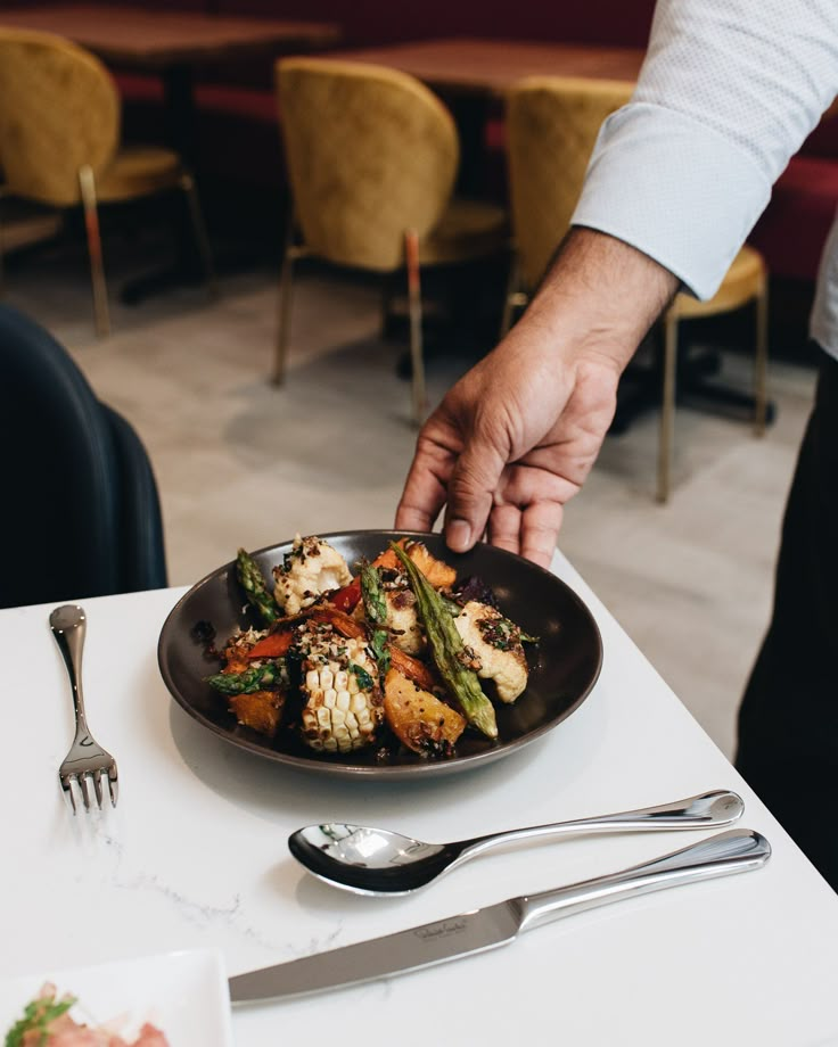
- From the camera's point of view, is the silver fork more than 30 cm away? Format: JSON
- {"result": true}
- Is point (826,577) nearer to the point the photo was taken from than the dark ceramic bowl @ (516,599)? Format: JSON
- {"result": false}
- How far from the camera would you say the asparagus spear @ (448,649) is, in cm? Format: JSON
- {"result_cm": 81.4}
- I'd like the distance from the camera to point (438,738). In cm, please. Format: JSON
- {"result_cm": 77.2}
- I need to know: is the shirt cuff nearer the camera than the table knife is? Format: JSON
- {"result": false}
- So how far away from us is point (43,642) in this picture, in cm? Format: JSON
- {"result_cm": 88.4}
- Range to point (802,62), in cm? Format: JSON
- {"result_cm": 99.4}
